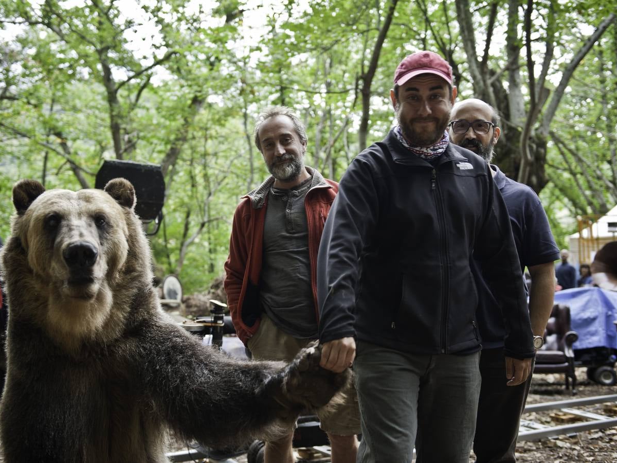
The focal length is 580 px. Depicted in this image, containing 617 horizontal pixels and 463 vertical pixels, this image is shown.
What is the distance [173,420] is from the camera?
232 cm

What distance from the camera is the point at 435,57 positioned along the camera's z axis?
261cm

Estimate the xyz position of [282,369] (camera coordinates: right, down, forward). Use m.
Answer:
(-0.10, 0.53, 2.21)

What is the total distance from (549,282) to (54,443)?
254cm

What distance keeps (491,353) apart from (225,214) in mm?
19723

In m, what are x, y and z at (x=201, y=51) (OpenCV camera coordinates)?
(-2.06, -3.47, 11.11)

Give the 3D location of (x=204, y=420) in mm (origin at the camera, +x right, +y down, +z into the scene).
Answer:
(-407, 741, 2262)

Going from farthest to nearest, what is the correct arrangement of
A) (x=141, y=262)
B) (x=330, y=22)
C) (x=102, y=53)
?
(x=102, y=53)
(x=330, y=22)
(x=141, y=262)

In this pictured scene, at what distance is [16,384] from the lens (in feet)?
7.73

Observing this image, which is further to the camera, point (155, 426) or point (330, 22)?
point (330, 22)

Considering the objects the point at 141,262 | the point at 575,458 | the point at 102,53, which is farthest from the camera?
the point at 102,53

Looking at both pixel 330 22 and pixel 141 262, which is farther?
pixel 330 22

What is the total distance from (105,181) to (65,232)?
14.6 ft

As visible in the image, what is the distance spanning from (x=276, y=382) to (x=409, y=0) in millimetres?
8167

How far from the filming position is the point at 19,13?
12.3 metres

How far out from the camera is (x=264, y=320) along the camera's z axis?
3632mm

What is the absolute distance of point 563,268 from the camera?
13520mm

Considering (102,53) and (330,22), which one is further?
(102,53)

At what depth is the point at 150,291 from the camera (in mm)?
2641

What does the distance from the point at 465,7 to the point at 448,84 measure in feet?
26.0

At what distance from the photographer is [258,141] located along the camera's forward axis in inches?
150

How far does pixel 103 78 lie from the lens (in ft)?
45.3

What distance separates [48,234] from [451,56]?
9077 millimetres
